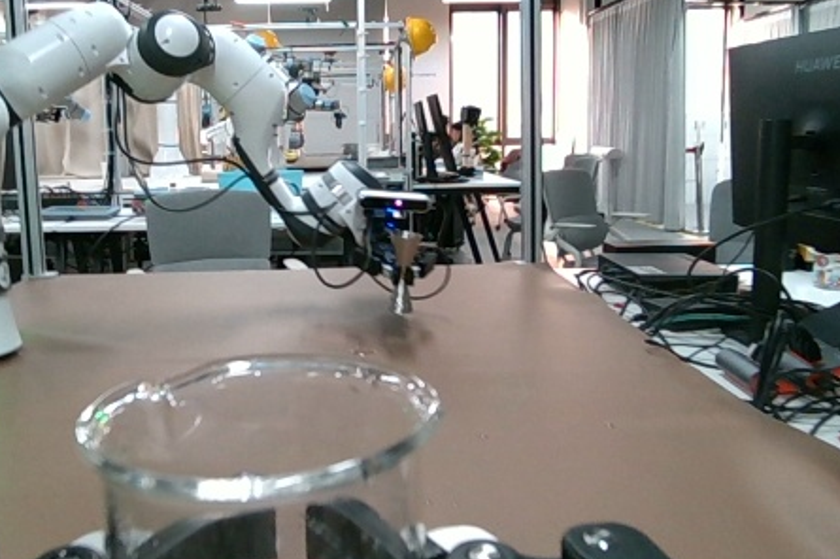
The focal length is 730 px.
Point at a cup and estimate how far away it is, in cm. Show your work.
Pixel: (268, 537)
Edge pixels: (108, 512), (416, 512)
Apparent size = 416 - 108 = 308 px
Physical size ~ 4.7 cm
Distance from the camera = focal length * physical size / apparent size = 730 * 4.7 / 308 = 11.1 cm
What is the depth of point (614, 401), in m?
0.846
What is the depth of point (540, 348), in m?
1.051
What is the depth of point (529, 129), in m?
1.631
